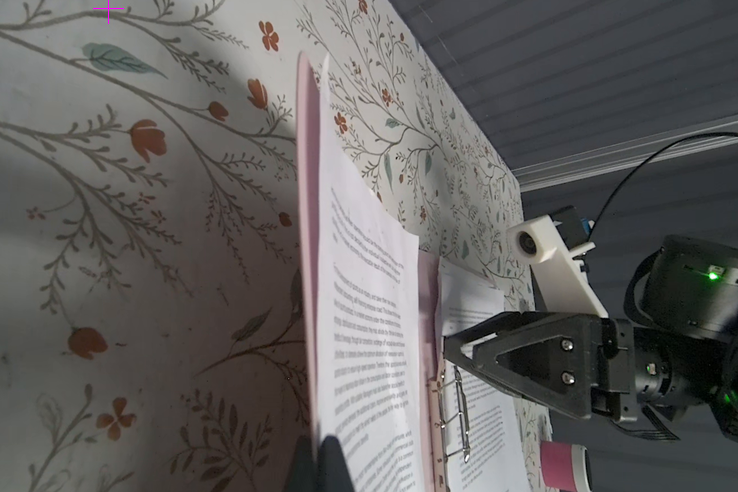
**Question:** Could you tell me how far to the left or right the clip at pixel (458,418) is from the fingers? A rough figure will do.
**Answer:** 12 cm right.

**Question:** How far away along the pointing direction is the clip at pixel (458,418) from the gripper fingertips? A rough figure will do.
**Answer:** ~16 cm.

